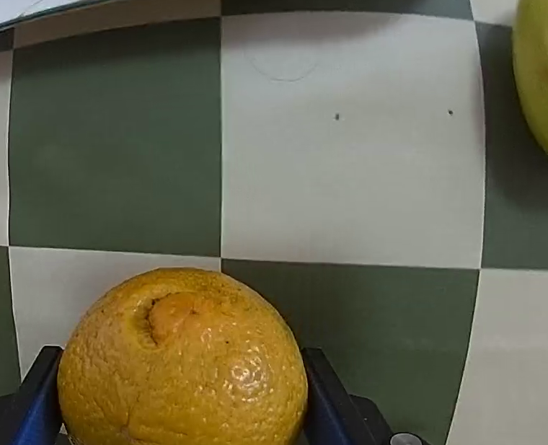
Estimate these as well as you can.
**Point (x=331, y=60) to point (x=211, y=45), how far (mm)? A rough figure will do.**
36

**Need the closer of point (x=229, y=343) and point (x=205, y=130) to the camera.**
point (x=229, y=343)

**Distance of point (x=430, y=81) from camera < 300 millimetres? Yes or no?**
Yes

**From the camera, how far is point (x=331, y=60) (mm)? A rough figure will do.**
124

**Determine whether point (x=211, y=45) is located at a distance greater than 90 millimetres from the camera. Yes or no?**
Yes

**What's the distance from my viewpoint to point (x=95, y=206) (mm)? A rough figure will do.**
134

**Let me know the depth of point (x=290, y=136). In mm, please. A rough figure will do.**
127

